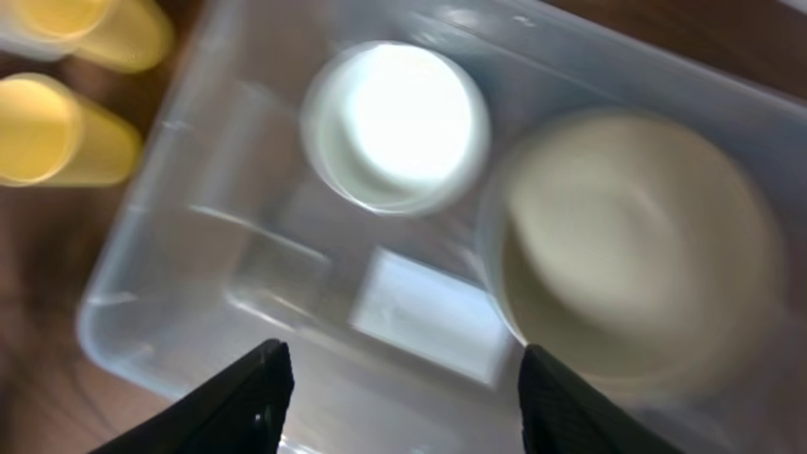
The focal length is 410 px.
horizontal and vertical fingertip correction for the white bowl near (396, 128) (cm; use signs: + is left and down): 0.4, -0.7
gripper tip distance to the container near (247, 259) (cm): 29.1
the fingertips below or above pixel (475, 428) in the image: above
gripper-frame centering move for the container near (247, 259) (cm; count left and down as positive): 13.3, 10.3
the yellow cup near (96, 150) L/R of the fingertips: left
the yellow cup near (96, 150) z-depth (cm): 29.8
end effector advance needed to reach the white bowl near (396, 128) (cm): 25.2
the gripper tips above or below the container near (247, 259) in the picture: below
